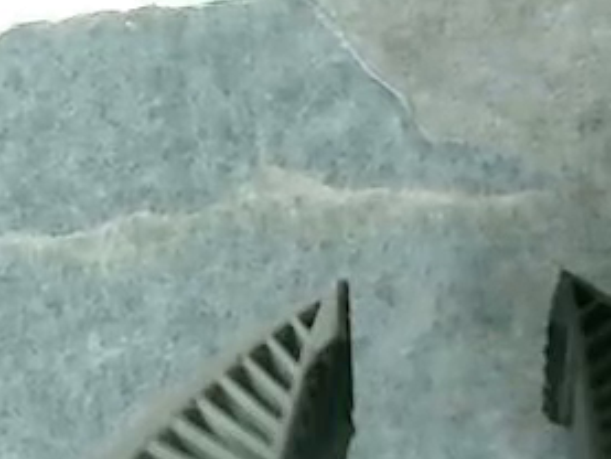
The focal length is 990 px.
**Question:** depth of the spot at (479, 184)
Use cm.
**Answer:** 14.5 centimetres

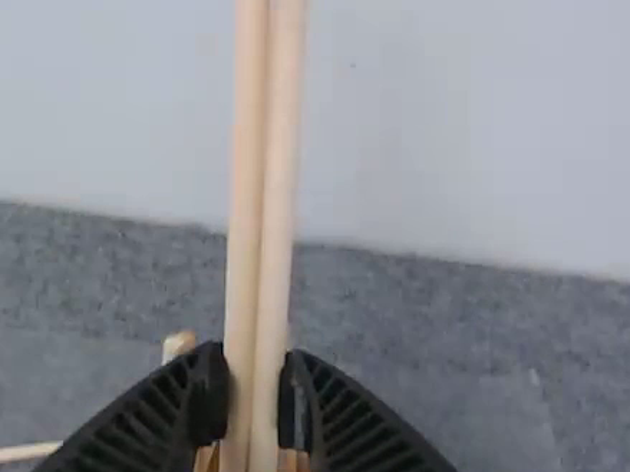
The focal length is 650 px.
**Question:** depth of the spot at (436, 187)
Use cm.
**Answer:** 39.2 centimetres

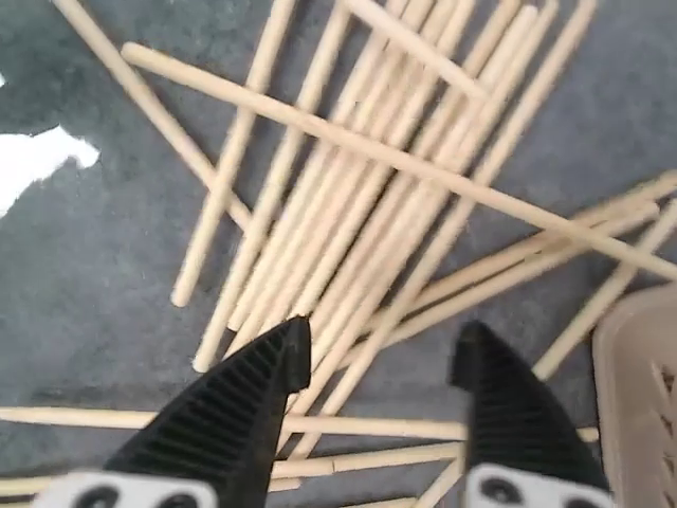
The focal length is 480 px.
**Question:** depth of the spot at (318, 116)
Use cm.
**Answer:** 16.0 centimetres

